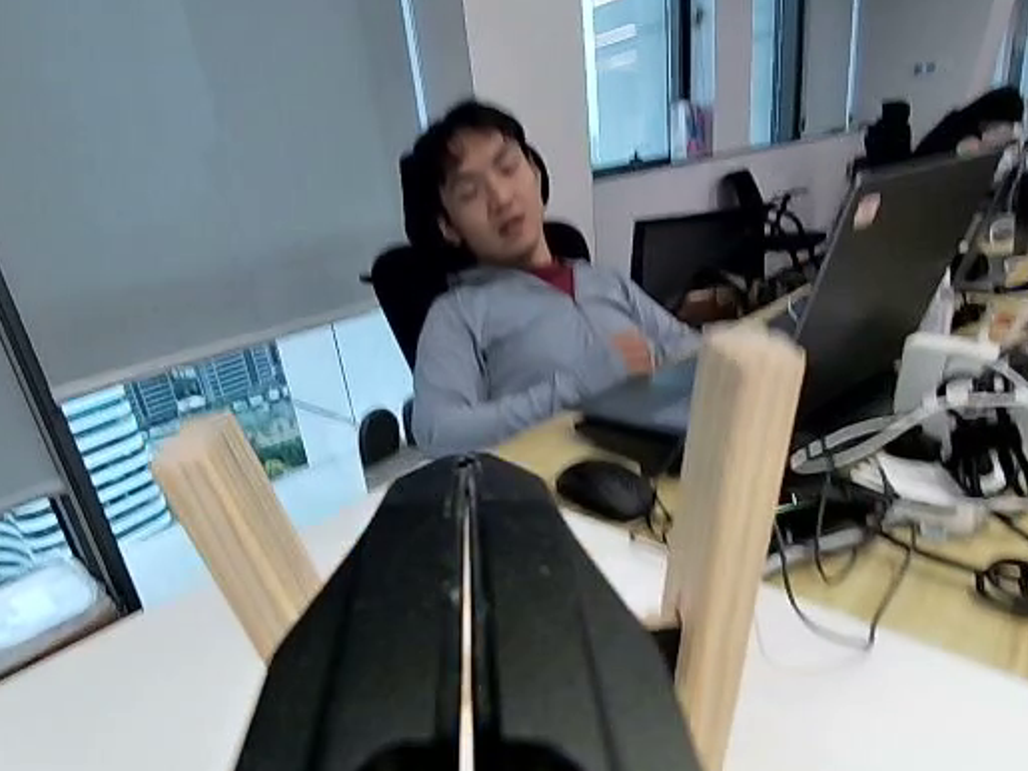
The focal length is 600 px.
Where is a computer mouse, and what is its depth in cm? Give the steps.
Location: (607, 488)
Opposite edges: (568, 470), (649, 510)
Span in pixels = sqrt((649 - 568)^2 + (510 - 470)^2) = 90 px
Real span ≈ 9.2 cm
Depth = focal length * real span / span in pixels = 600 * 9.2 / 90 = 61.3 cm
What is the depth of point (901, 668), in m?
0.361
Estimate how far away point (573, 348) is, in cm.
99.2
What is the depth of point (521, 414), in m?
0.917
